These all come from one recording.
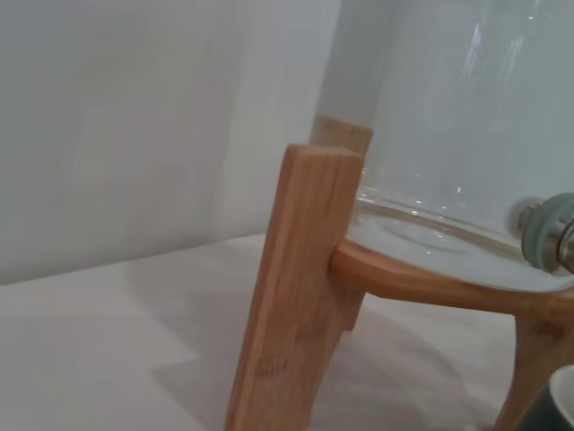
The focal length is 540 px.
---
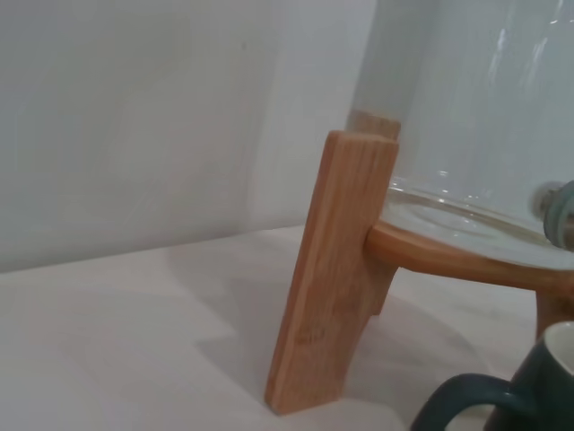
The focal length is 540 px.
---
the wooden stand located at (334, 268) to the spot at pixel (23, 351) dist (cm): 15.9
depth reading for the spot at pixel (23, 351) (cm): 27.2
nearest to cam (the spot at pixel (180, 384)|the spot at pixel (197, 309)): spot at pixel (180, 384)
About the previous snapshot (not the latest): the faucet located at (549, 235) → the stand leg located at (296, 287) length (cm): 10.0
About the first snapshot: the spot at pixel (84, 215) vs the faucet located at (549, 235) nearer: faucet located at (549, 235)
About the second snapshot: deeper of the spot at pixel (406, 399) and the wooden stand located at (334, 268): spot at pixel (406, 399)
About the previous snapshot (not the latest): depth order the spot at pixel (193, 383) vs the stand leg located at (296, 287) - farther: spot at pixel (193, 383)
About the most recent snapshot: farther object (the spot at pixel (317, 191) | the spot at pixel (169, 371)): spot at pixel (169, 371)
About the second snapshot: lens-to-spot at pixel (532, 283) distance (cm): 25.1
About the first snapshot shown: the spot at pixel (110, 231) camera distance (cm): 40.4
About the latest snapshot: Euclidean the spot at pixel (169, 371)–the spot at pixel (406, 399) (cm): 13.4
